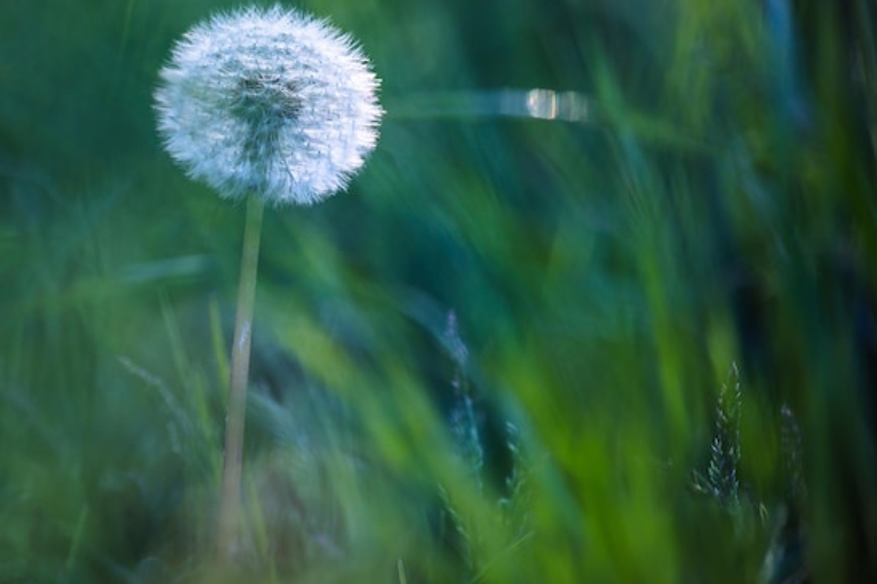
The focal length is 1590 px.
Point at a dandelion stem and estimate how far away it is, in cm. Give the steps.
Pixel: (240, 380)
Edge pixels: (224, 560), (256, 197)
Apparent size = sqrt((256 - 224)**2 + (560 - 197)**2) = 364 px
Actual size ~ 6.8 cm
Distance from the camera = focal length * actual size / apparent size = 1590 * 6.8 / 364 = 29.7 cm
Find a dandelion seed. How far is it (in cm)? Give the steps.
Pixel: (269, 106)
Edge pixels: (161, 86), (377, 126)
Apparent size = sqrt((377 - 161)**2 + (126 - 86)**2) = 220 px
Actual size ~ 4.5 cm
Distance from the camera = focal length * actual size / apparent size = 1590 * 4.5 / 220 = 32.5 cm
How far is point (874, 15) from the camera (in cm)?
36.5
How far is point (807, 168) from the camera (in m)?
0.385
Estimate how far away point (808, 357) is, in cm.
33.1
